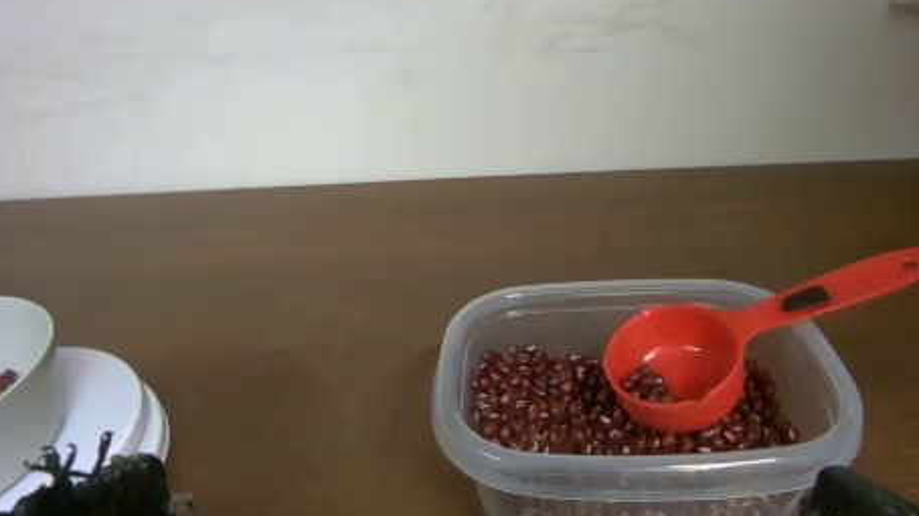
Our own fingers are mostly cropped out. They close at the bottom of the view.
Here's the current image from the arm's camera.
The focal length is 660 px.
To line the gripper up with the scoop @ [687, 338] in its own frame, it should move 8.7 cm right and 8.9 cm down.
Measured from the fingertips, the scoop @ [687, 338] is 22.5 cm away.
